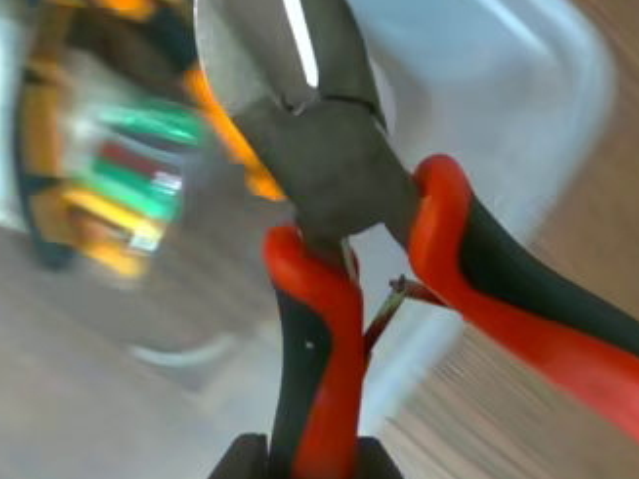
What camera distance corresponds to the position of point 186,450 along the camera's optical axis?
0.263 meters

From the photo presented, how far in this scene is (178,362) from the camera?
0.839ft

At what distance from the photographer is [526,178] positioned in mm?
263

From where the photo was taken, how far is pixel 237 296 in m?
0.254

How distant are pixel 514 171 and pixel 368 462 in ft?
0.665

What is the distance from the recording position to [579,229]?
0.270 meters

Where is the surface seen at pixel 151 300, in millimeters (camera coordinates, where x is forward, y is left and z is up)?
(250, 67, -24)

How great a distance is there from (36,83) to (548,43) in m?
0.194

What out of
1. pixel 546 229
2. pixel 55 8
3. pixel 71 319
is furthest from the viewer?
pixel 546 229

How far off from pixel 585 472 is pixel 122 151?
24.2 centimetres

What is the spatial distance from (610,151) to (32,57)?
8.90 inches

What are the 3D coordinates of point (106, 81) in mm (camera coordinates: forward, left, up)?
(214, 73, 54)

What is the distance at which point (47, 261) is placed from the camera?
0.241 m

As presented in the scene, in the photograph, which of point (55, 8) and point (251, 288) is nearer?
point (55, 8)

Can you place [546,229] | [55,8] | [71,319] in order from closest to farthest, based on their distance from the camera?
[55,8], [71,319], [546,229]

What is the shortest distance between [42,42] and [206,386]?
14.4cm

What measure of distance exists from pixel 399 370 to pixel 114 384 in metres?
0.117

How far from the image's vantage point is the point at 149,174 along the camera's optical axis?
223mm

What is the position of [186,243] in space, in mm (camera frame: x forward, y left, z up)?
(248, 52, -1)

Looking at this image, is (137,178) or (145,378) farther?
(145,378)

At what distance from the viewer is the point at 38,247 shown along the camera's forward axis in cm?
23.8

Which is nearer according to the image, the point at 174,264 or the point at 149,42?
the point at 149,42

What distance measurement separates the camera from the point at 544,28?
0.831 ft
